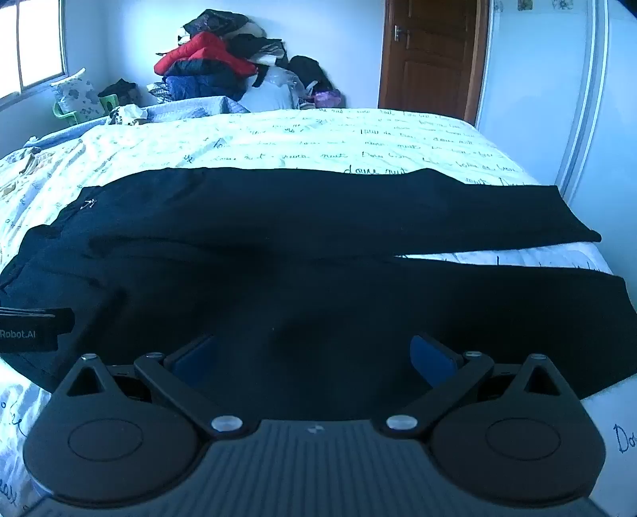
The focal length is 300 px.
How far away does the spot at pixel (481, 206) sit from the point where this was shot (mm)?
~318 mm
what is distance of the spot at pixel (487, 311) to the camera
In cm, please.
~20.2 cm
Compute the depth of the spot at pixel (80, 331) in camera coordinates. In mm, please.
~192 mm
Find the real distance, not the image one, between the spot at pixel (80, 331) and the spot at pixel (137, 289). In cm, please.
~6.8 cm
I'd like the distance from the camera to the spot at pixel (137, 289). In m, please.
~0.233 m
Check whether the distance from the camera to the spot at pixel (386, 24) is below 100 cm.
no
